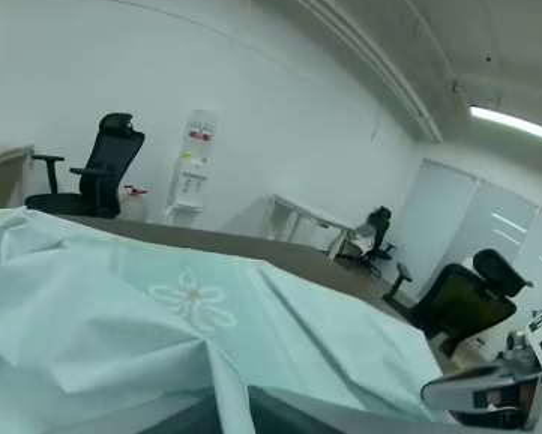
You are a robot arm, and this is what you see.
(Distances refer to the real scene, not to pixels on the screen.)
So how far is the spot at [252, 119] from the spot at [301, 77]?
80 cm
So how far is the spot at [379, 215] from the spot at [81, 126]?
448 cm
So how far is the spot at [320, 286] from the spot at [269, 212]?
244 cm
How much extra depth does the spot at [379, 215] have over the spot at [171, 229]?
361 cm
